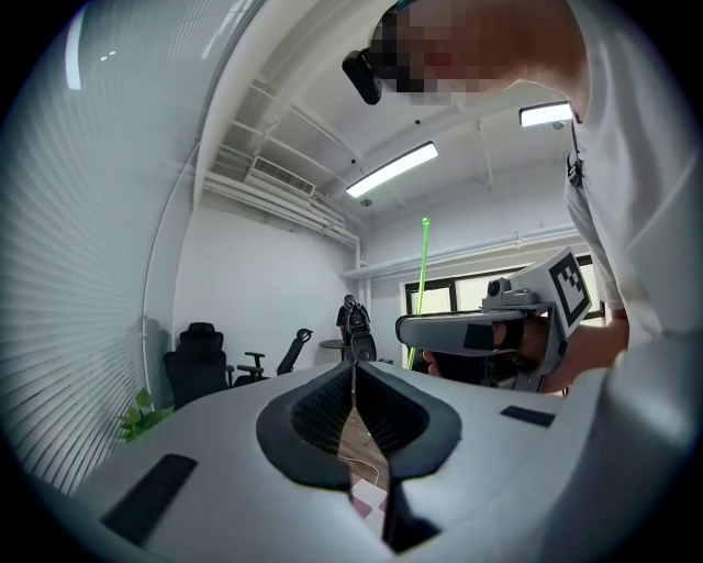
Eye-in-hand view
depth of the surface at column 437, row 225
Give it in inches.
104.0 inches
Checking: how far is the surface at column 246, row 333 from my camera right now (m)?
1.957 meters
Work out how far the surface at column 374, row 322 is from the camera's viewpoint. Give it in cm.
334.5 centimeters
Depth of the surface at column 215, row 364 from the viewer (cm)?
103.1 centimeters
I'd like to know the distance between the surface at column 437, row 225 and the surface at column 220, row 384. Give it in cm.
350.9 centimeters
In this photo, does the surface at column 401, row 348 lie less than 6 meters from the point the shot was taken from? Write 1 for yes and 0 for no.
1
